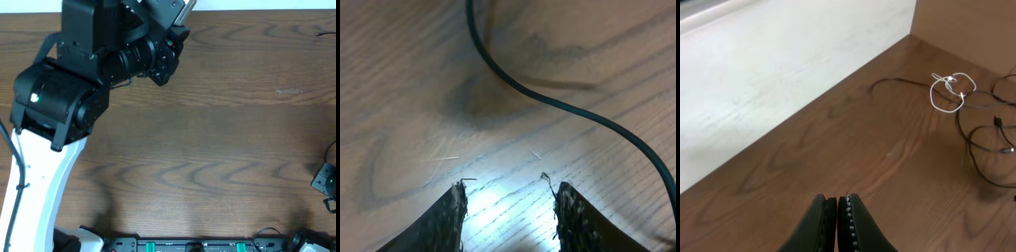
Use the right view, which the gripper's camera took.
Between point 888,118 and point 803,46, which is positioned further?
point 888,118

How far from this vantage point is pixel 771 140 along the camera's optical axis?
0.664 meters

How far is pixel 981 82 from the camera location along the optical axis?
0.817m

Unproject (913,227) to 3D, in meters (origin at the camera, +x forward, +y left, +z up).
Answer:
(0.527, -0.149, -0.234)

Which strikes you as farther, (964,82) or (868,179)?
(964,82)

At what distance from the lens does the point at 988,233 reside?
522 millimetres

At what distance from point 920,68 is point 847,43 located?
31.0 centimetres

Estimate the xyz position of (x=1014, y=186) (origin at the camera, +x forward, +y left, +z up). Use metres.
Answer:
(0.585, -0.416, -0.152)

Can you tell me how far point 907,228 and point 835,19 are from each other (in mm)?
567

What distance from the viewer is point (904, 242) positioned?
1.664 feet

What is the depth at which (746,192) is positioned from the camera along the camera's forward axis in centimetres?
56.9

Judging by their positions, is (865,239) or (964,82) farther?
(964,82)

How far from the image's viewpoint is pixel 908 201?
56.3 cm

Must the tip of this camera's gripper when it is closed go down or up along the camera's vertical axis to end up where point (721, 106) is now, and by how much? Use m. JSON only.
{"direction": "up", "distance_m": 0.080}

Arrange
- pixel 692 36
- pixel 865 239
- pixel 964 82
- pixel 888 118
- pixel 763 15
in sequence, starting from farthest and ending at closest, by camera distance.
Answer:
pixel 964 82
pixel 888 118
pixel 763 15
pixel 692 36
pixel 865 239

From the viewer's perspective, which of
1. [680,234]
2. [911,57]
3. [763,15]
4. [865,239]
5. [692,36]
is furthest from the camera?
[911,57]

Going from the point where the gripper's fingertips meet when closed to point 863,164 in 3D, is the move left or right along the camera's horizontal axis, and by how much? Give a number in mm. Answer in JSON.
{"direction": "right", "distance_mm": 45}

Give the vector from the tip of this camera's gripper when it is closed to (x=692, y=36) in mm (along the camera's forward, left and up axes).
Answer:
(293, 272, 193)

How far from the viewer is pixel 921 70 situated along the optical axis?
2.814 feet

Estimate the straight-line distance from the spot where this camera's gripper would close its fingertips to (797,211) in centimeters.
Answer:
49.5

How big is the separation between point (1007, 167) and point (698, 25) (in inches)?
30.87

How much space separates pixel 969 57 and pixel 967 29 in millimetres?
104

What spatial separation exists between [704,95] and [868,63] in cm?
58.9

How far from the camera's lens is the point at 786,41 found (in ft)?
1.785

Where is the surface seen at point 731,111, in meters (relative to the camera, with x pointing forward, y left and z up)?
(0.540, 0.285, 0.035)

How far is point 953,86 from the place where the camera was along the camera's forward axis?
0.805 m

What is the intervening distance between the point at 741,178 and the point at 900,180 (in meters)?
0.420
